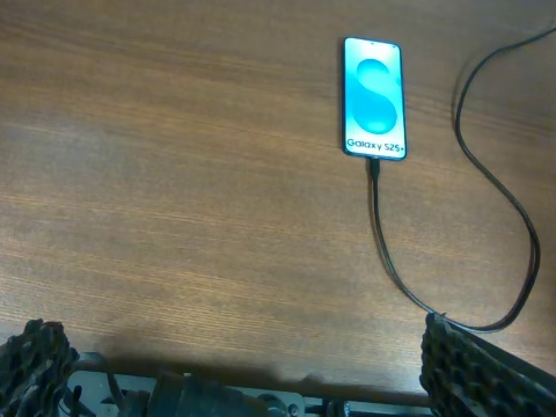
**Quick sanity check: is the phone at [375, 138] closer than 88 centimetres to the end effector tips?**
Yes.

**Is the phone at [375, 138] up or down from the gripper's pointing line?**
Down.

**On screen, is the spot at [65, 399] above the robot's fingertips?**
No.

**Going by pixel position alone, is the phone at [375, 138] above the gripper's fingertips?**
Yes.

